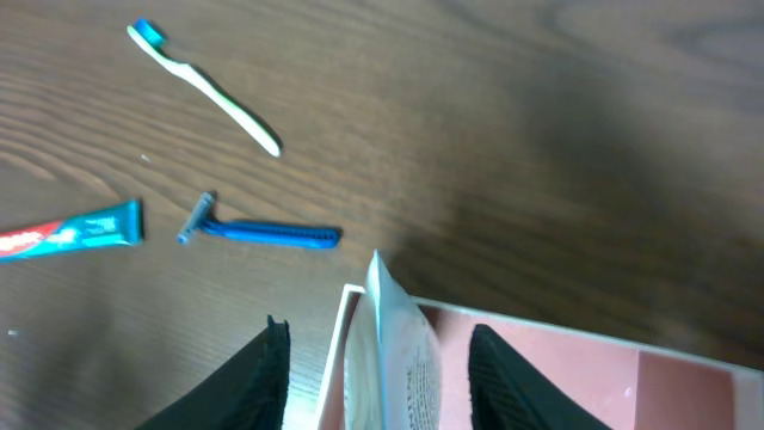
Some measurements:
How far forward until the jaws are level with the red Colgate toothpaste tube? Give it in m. The red Colgate toothpaste tube is 0.192 m ahead.
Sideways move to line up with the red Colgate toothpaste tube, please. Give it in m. 0.210 m left.
